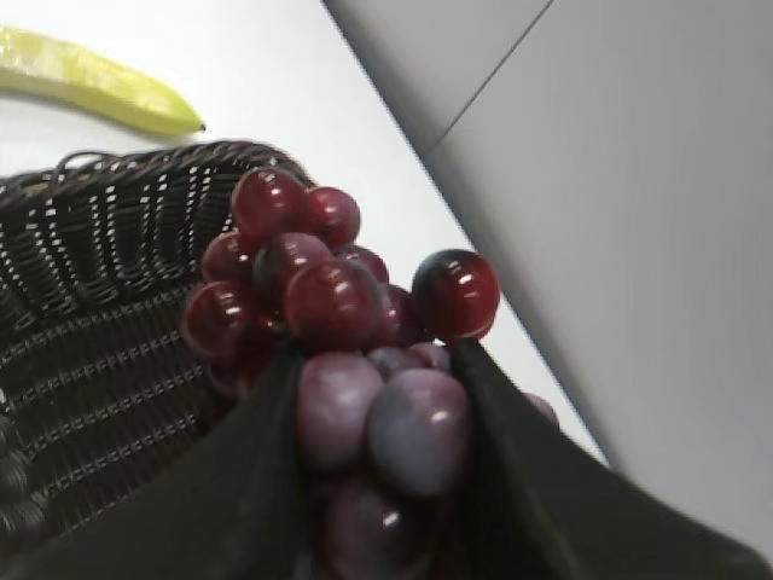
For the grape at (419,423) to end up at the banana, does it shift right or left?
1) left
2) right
1)
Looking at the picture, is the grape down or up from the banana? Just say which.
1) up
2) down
2)
